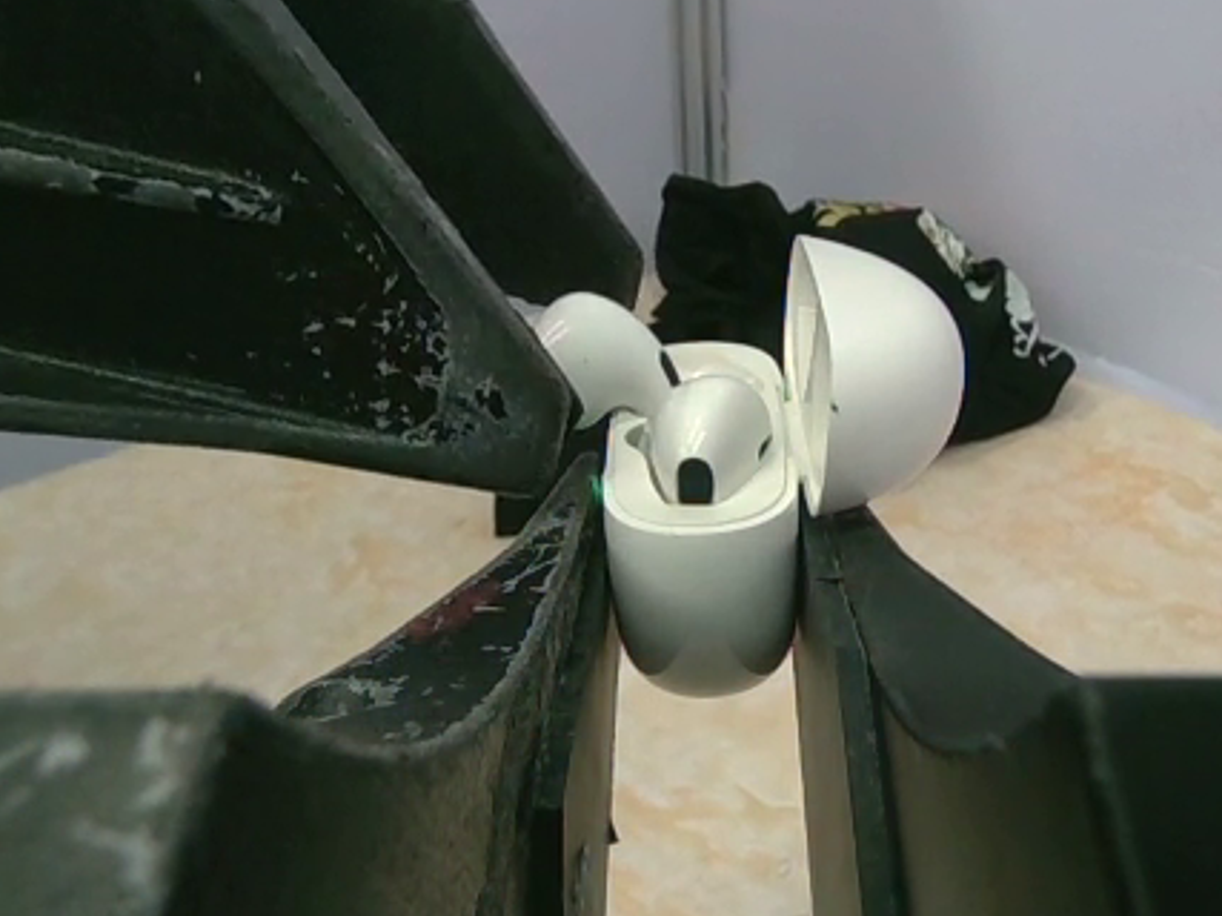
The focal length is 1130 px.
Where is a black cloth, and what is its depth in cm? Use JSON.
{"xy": [725, 236], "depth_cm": 81.5}
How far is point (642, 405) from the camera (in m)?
0.13
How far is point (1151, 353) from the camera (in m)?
0.72
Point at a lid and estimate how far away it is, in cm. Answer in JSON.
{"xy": [871, 336], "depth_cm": 11.5}
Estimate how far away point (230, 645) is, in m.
0.51
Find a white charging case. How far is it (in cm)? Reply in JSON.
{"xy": [862, 399], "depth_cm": 11.1}
